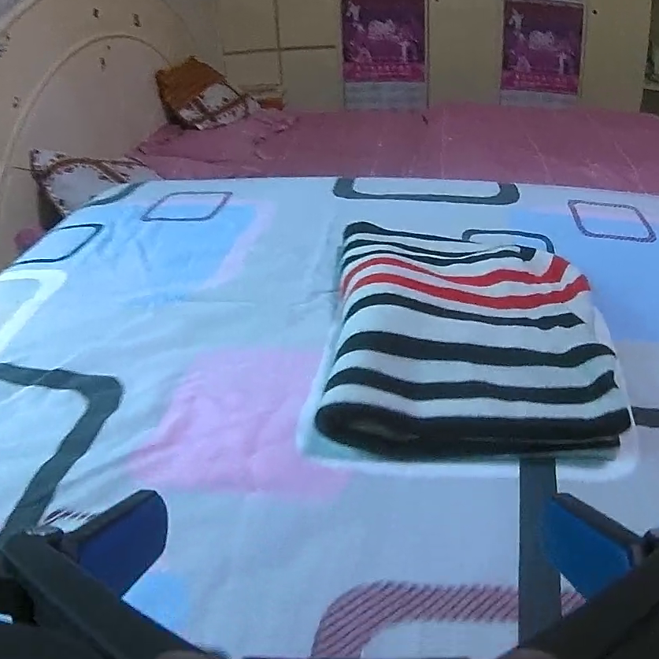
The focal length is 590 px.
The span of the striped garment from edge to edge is 198 millimeters.
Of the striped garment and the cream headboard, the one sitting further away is the cream headboard.
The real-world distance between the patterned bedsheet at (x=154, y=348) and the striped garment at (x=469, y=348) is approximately 262 millimeters.
